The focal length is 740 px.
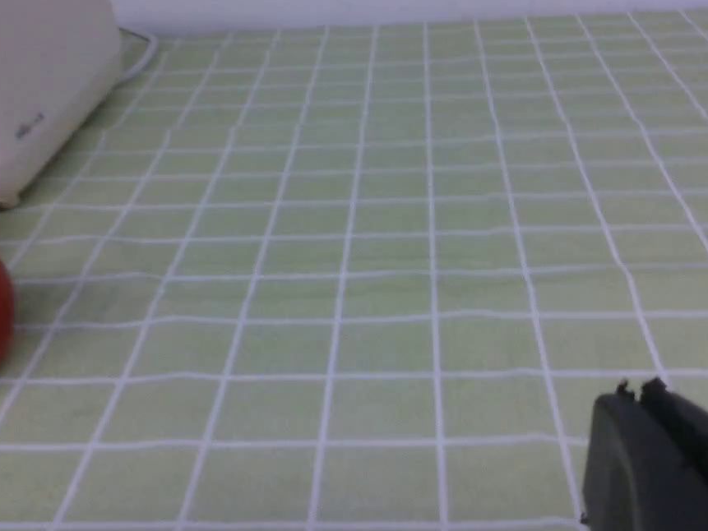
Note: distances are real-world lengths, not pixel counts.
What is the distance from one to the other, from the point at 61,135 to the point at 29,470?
27.8cm

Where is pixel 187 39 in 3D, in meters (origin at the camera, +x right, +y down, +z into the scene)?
(-0.166, -0.226, 0.745)

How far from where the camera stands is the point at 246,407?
32.0 centimetres

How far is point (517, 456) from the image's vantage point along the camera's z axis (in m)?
0.29

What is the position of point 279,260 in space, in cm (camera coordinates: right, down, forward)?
(-4.1, -0.3, 41.2)

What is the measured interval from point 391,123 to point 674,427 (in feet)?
1.54

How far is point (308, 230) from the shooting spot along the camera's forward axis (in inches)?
17.13

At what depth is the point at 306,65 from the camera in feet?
2.17

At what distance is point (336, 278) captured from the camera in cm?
39.3

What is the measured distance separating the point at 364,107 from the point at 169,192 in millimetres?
173

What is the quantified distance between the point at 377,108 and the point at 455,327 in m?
0.27

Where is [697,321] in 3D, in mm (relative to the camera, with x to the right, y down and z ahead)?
(157, 26, 343)

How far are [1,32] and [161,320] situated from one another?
0.20 meters

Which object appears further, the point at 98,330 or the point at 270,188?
the point at 270,188

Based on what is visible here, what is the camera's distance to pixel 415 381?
0.33m

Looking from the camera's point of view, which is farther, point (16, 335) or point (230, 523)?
point (16, 335)

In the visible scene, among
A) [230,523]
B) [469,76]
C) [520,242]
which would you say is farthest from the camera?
[469,76]

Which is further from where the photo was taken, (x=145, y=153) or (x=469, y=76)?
(x=469, y=76)

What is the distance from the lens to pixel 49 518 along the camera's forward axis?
280 mm

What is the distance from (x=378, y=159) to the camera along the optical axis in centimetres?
50.2

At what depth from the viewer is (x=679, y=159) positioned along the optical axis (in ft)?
1.54

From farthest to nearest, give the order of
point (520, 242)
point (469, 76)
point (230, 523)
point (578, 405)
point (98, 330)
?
point (469, 76) > point (520, 242) > point (98, 330) > point (578, 405) > point (230, 523)

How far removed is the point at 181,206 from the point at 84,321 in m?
0.12
